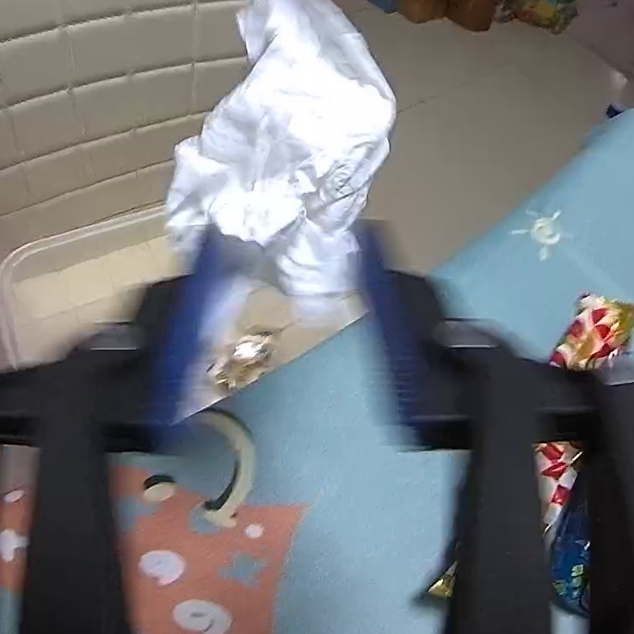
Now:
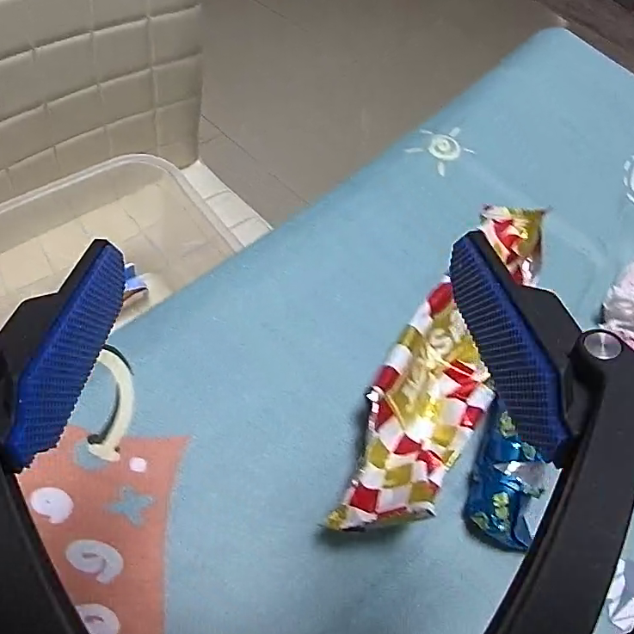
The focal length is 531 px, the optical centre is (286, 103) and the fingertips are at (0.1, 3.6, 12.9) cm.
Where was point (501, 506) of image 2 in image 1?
[577, 576]
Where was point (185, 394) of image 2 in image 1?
[301, 465]
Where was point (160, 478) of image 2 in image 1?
[275, 544]
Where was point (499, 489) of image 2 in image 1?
[577, 561]
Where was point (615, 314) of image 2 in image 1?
out of view
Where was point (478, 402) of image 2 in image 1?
[566, 482]
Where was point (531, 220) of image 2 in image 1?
[623, 312]
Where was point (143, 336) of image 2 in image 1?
[261, 405]
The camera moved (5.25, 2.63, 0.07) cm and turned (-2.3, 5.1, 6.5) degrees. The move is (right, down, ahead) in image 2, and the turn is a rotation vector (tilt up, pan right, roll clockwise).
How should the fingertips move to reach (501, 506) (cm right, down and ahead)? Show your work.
Same point in image 1: (577, 576)
Lens distortion: too large to triangulate
Depth by eye ~ 15.4 cm
Right of the camera ~ 8.6 cm
Down from the camera ~ 16.2 cm
Offset = (right, down, depth) - fingertips = (8.6, 16.2, 15.4) - (0.1, 3.6, 12.9) = (8.5, 12.6, 2.5) cm
If I closed now, would that point be between the fingertips? no
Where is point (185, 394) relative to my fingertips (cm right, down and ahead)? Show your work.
Same point in image 1: (301, 465)
Lens distortion: too large to triangulate
Depth by eye ~ 20.7 cm
Right of the camera ~ -4.5 cm
Down from the camera ~ 12.9 cm
Offset = (right, down, depth) - fingertips = (-4.5, 12.9, 20.7) - (0.1, 3.6, 12.9) = (-4.6, 9.3, 7.8) cm
If I closed now, would that point be between the fingertips? no
